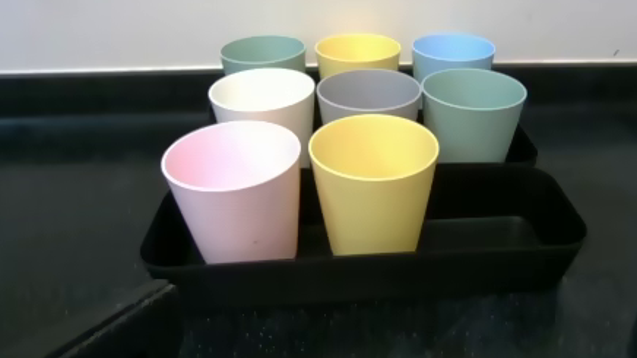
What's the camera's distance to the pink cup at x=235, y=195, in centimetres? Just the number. 24.4
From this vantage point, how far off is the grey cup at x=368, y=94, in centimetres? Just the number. 38.6
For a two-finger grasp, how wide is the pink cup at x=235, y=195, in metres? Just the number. 0.068
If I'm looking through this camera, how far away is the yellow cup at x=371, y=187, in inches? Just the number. 9.9
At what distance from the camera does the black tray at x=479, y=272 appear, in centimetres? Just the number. 28.6
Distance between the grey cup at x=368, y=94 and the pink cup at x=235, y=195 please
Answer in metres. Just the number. 0.173
